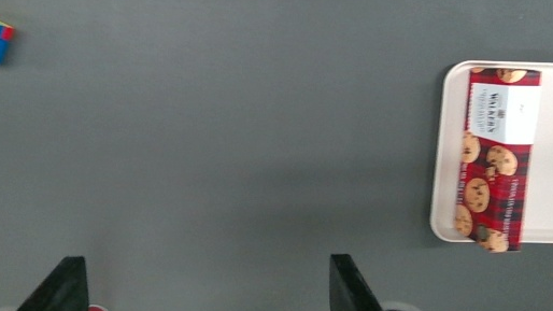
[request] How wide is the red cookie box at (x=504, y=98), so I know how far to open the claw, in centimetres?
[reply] 8.6 centimetres
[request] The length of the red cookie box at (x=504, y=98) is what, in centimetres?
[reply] 24.3 centimetres
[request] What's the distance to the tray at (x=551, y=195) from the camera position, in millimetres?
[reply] 640 millimetres
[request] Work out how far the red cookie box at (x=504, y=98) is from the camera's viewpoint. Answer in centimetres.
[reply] 53.5 centimetres
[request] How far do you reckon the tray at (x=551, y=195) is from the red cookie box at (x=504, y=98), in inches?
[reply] 8.9 inches
